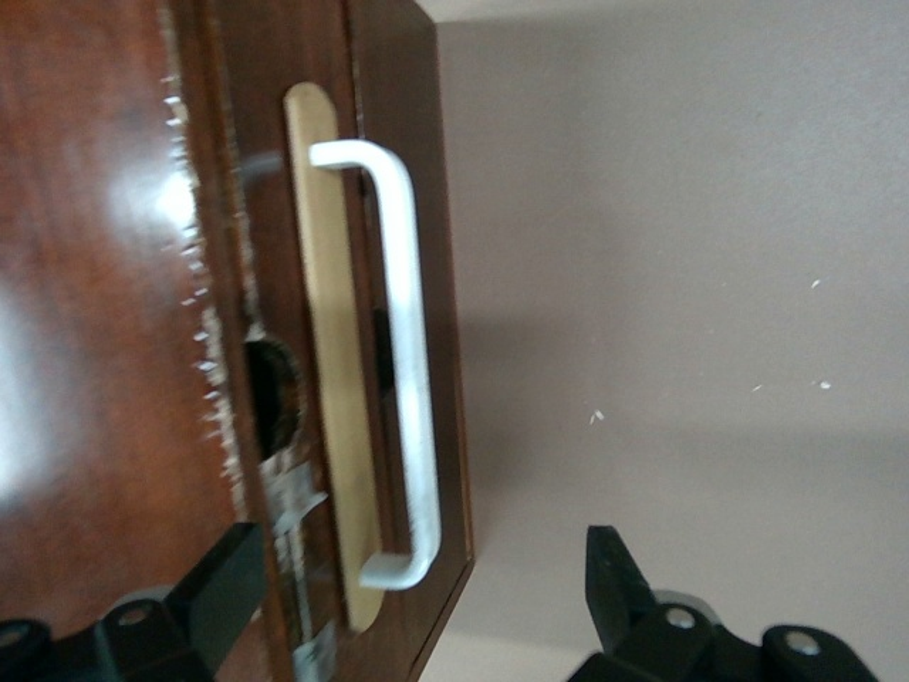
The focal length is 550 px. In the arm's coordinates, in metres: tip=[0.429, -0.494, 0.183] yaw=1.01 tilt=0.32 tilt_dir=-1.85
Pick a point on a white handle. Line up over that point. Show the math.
White handle: pixel (387, 571)
Spot straight below the gripper: (536, 394)
Offset right in the picture ≈ -0.031 m
Offset up in the picture ≈ -0.032 m
Picture right, in the arm's axes = (cos(yaw), sin(yaw)) = (cos(1.01), sin(1.01)) = (0.532, 0.847)
Picture up, in the arm's axes = (-sin(yaw), cos(yaw)) = (-0.847, 0.532)
Move = offset right × picture right + offset up × picture up = -0.031 × (0.532, 0.847) + (-0.032) × (-0.847, 0.532) = (0.011, -0.043) m
Goal = tip + move = (0.429, -0.494) + (0.011, -0.043) = (0.440, -0.537) m
Distance to move = √(0.011² + (-0.043)²) = 0.044 m
Lined up to begin with (within 0.02 m)? 0.044 ≥ 0.02, so no
